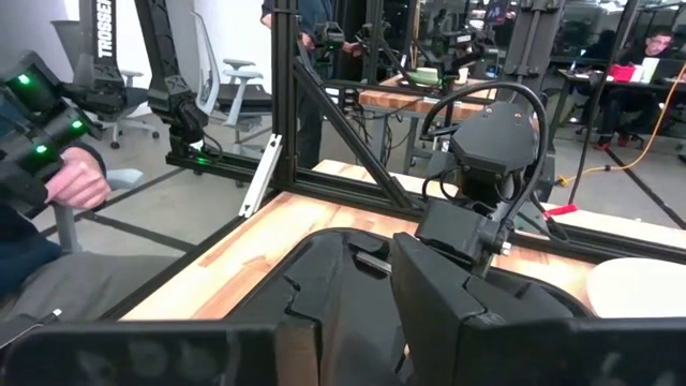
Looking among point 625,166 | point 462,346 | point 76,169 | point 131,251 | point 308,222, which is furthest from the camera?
point 625,166

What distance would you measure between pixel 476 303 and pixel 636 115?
15.853 ft

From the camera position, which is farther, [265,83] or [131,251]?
[265,83]

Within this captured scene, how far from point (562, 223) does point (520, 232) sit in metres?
0.095

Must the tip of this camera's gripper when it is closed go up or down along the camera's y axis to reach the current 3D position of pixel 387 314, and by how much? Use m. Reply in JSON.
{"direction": "down", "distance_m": 0.119}

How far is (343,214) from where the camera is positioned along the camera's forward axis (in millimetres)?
580

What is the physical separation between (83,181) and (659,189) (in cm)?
382.7

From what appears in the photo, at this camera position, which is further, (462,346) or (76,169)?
(76,169)

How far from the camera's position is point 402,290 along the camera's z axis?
94 mm

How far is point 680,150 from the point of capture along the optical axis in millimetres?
3638

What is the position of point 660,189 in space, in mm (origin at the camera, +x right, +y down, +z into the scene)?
(2657, -13, 2849)

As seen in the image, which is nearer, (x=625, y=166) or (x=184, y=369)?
(x=184, y=369)

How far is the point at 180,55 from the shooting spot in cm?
65.4

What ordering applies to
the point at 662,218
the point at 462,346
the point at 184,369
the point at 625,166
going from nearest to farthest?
1. the point at 184,369
2. the point at 462,346
3. the point at 662,218
4. the point at 625,166

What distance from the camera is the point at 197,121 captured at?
2.256 feet

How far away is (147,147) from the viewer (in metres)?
3.138

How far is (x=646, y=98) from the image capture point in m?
3.454

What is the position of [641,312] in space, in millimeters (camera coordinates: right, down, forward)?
(346, 139, 395)

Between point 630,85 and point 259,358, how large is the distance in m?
4.389

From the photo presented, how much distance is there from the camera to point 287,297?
0.065 meters

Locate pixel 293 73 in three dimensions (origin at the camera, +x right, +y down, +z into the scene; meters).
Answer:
(-0.073, -0.184, 0.546)

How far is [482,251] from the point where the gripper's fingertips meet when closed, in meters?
0.198

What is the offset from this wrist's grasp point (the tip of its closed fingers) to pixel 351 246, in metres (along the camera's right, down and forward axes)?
(0.005, 0.058, 0.376)

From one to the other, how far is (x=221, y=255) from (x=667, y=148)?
193.91 inches

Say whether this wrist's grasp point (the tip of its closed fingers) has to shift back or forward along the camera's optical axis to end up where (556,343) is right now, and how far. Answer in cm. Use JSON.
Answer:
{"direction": "back", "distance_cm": 6.9}

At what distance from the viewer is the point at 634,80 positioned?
326.8 cm

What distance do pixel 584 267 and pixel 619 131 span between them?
171.94 inches
